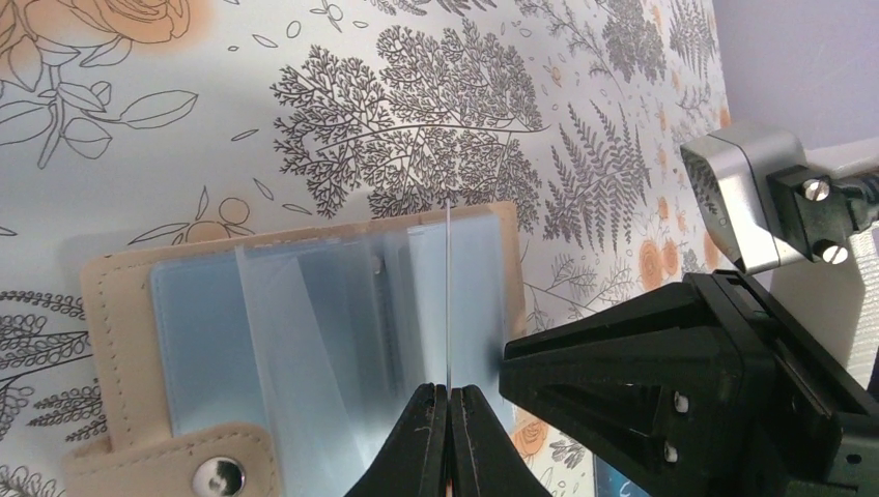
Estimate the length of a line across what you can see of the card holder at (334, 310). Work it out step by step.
Actual size ≈ 14.7 cm
Opposite edges: (104, 390), (516, 336)
Apparent size = √((516 - 104)² + (390 - 336)²) = 416 px
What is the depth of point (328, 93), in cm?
15.5
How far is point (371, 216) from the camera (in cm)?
16.4
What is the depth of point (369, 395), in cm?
14.7
